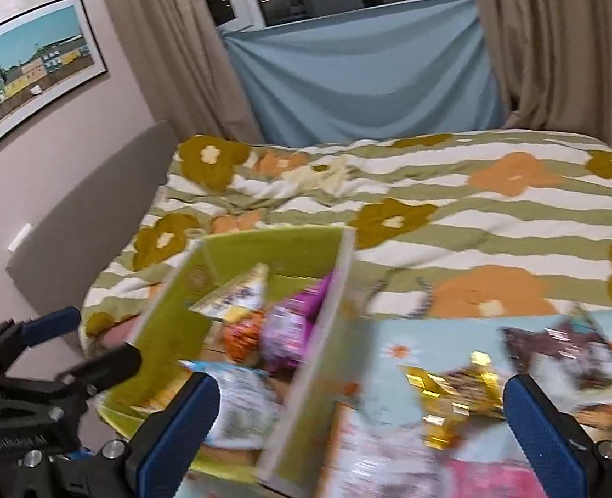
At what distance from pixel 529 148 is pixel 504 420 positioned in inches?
38.02

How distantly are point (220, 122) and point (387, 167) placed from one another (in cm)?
88.6

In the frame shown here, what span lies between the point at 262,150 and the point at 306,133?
0.442 metres

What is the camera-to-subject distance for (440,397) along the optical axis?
263mm

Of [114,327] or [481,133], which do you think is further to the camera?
[481,133]

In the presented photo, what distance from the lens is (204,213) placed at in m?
1.233

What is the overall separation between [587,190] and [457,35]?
883mm

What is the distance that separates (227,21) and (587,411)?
6.059 feet

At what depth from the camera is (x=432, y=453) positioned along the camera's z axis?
24.0 cm

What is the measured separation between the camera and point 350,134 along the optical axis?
1.616 meters

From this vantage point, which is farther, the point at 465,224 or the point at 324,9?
the point at 324,9

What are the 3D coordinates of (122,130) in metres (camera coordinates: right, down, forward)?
(-0.927, -0.594, 1.427)

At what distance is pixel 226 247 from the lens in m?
0.500

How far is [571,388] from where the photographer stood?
0.203 m

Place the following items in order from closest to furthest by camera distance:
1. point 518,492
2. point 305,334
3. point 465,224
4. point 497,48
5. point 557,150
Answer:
1. point 518,492
2. point 305,334
3. point 465,224
4. point 557,150
5. point 497,48

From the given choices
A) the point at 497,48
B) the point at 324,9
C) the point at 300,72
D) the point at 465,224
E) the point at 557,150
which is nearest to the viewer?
the point at 465,224

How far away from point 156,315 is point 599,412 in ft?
1.692

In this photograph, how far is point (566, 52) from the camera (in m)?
0.830

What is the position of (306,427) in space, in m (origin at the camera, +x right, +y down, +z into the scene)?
(-0.004, 0.157, 0.269)

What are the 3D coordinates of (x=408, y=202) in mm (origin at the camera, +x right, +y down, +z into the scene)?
(289, -135, 929)

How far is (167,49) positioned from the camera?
1309mm

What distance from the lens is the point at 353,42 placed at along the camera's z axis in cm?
130.1
